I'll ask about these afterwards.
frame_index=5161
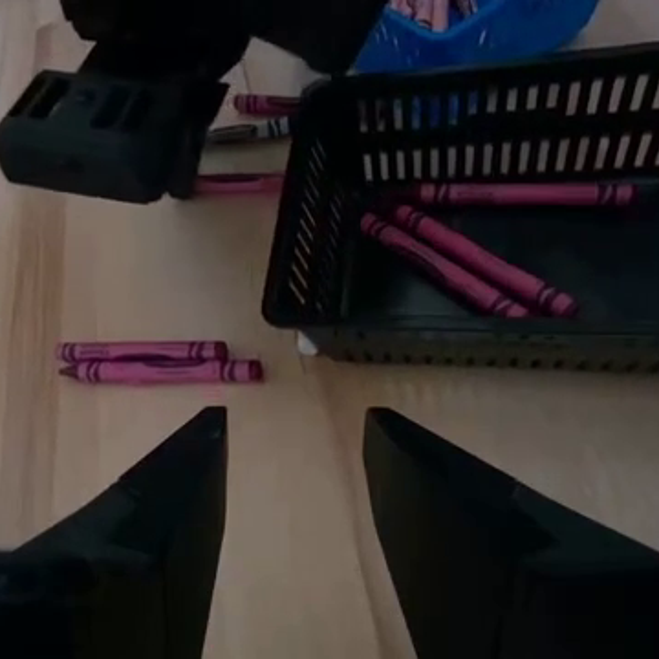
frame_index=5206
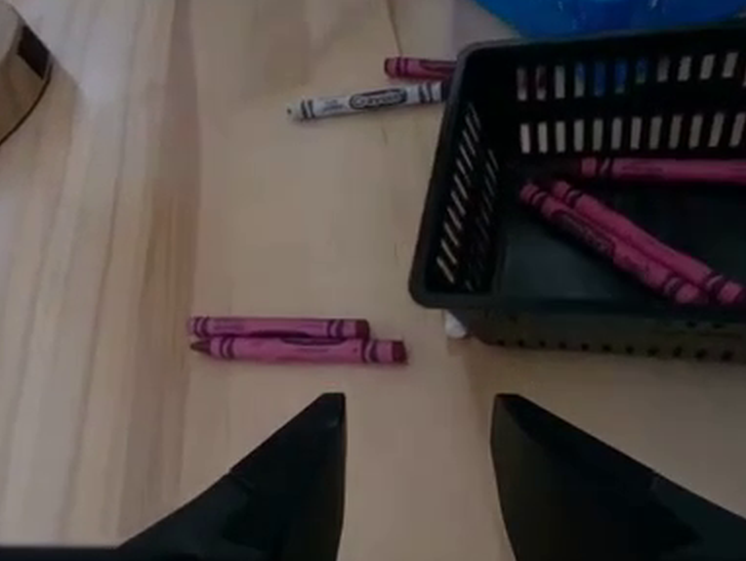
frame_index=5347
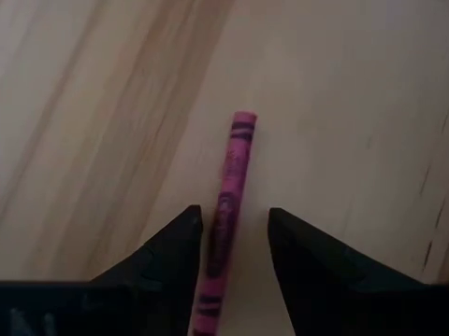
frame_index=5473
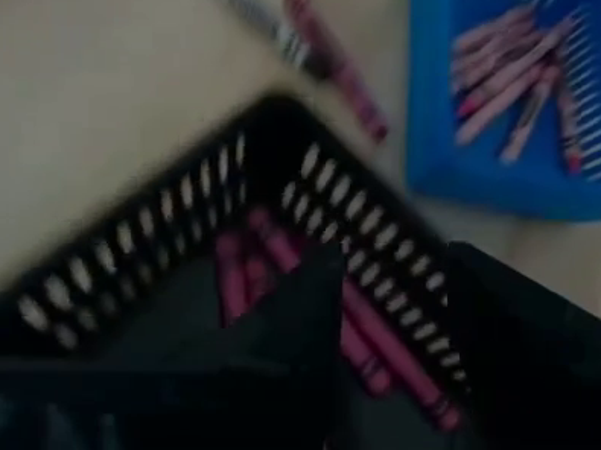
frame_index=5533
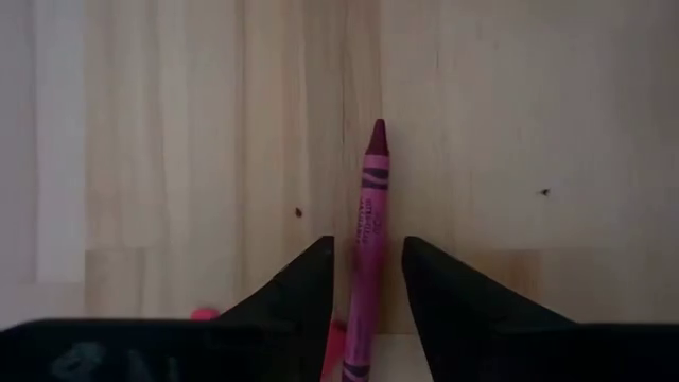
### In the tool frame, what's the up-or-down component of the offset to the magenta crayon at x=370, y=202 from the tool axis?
Up 17 mm

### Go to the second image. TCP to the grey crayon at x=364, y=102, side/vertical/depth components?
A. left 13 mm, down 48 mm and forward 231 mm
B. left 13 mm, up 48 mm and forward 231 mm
B

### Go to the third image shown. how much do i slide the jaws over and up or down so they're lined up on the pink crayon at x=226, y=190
Left 4 mm and up 13 mm

